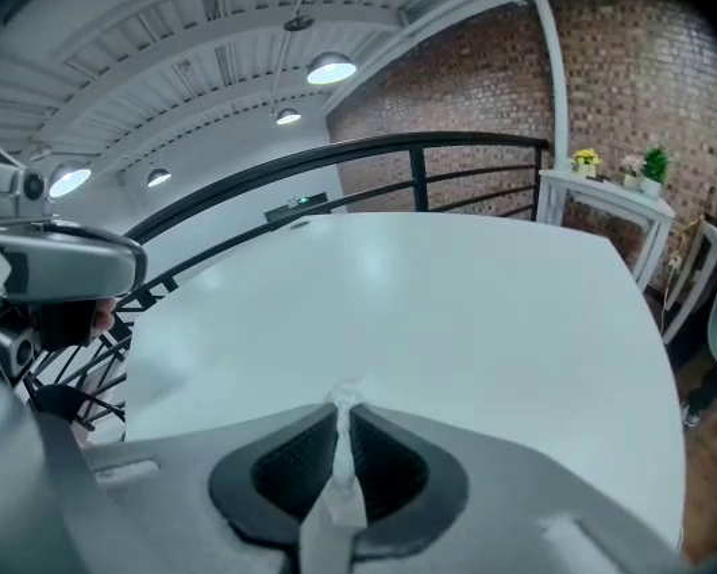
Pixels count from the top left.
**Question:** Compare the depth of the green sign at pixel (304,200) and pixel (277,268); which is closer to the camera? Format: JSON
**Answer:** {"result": "pixel (277,268)"}

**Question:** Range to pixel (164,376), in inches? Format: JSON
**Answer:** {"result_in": 6.7}

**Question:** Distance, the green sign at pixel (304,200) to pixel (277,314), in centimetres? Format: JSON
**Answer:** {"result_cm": 584.4}

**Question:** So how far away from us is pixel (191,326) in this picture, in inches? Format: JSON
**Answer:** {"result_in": 9.9}

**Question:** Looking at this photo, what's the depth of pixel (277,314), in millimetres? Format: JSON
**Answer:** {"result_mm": 233}

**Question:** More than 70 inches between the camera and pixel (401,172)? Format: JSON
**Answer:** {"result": true}

